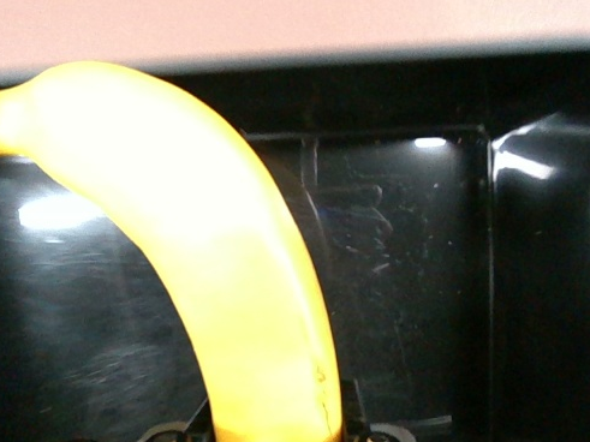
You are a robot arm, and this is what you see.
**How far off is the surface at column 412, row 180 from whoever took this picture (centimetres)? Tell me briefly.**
Roughly 22.7 centimetres from the viewpoint.

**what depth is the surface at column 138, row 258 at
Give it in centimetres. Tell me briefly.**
Approximately 24.2 centimetres.

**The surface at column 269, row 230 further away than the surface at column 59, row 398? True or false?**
False.

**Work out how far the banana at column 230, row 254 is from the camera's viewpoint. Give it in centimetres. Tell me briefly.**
11.0 centimetres, roughly.

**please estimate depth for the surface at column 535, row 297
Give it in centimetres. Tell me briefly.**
Close to 19.6 centimetres.

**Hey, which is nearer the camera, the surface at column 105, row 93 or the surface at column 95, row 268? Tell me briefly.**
Going with the surface at column 105, row 93.

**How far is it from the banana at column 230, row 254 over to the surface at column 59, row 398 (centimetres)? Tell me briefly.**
Roughly 20.1 centimetres in a straight line.

